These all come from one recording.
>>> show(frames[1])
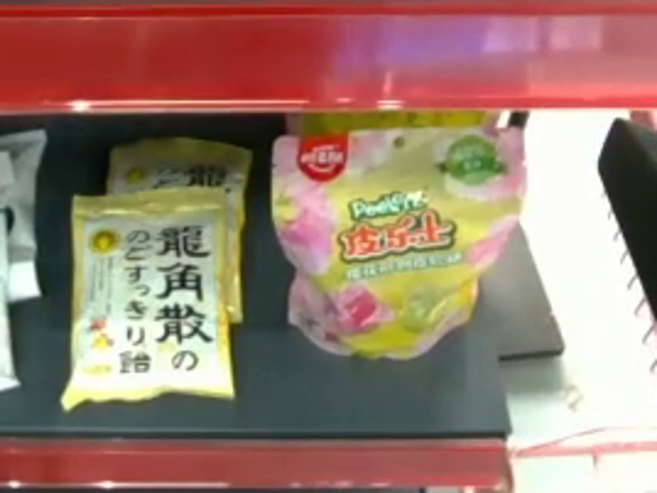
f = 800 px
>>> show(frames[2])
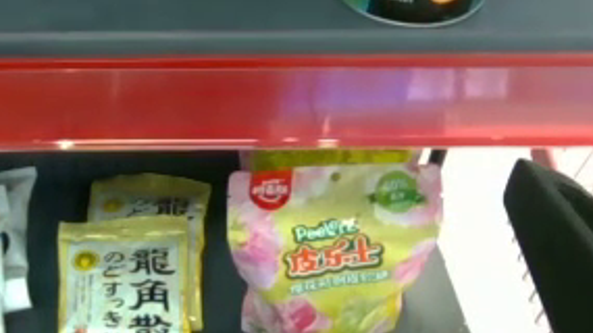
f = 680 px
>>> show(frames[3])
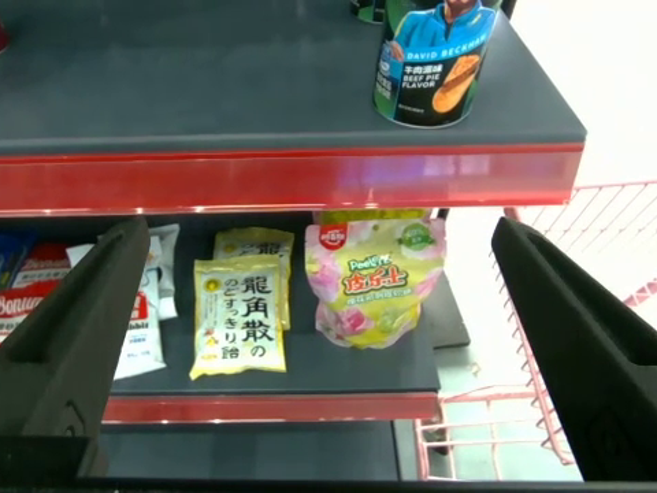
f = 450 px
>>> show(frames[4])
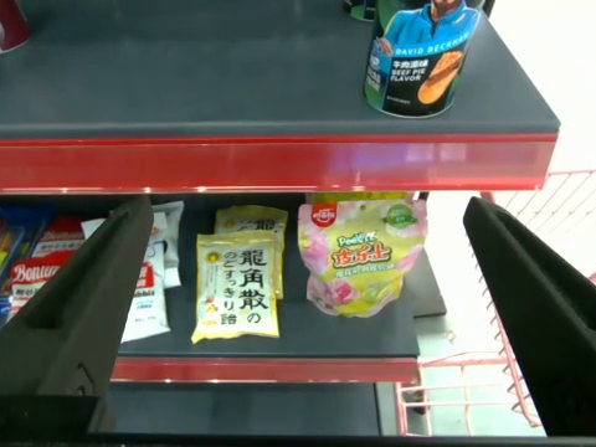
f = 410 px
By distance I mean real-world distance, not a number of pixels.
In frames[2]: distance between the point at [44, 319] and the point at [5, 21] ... 0.47 m
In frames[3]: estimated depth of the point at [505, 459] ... 1.11 m
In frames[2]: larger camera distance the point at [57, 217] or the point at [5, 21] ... The point at [57, 217]
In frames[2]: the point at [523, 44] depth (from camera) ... 0.31 m
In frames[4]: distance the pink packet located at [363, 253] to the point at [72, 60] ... 0.43 m
